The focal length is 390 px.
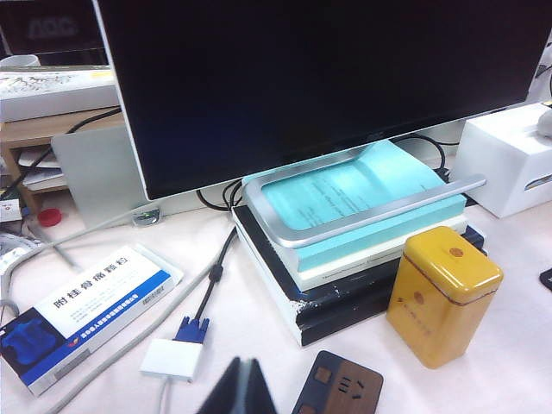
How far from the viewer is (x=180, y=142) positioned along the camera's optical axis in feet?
1.182

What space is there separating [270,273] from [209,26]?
28.5 cm

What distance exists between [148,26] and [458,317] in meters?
0.371

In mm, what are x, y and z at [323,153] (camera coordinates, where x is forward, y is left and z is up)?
(446, -45, 62)

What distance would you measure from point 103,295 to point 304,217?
0.875 feet

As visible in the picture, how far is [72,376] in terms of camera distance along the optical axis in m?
0.428

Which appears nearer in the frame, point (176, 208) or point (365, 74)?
point (365, 74)

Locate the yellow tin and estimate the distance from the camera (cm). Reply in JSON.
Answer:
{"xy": [442, 292], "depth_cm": 37.2}

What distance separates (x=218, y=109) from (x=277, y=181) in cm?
20.0

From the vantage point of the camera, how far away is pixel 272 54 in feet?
1.152

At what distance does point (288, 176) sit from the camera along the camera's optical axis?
21.54 inches

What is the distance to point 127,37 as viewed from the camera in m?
0.293

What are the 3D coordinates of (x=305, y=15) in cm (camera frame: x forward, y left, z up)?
(34.5, -2.0, 16.9)

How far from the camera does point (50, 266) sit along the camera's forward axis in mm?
556

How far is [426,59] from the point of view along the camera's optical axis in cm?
43.4

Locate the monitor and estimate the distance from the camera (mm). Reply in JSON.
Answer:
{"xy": [311, 77], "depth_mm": 382}

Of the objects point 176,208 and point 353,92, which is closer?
point 353,92

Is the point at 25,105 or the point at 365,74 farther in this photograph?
the point at 25,105

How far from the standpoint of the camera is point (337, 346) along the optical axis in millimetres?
455

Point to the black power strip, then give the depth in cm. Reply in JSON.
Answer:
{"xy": [338, 387], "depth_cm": 38.6}
